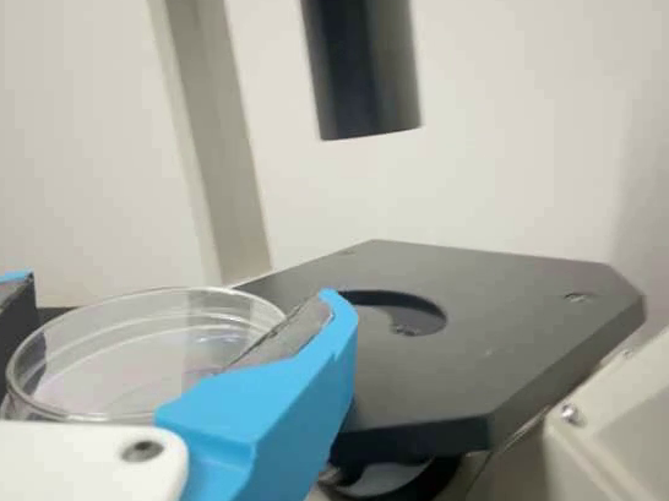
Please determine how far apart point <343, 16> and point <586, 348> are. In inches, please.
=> 5.9 inches.
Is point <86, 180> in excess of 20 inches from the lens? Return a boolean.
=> True
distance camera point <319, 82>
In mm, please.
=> 216 millimetres.
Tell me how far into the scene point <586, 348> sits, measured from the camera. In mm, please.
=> 186 millimetres.
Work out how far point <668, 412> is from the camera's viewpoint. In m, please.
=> 0.142 metres.
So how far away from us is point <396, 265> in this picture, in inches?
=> 12.3 inches.
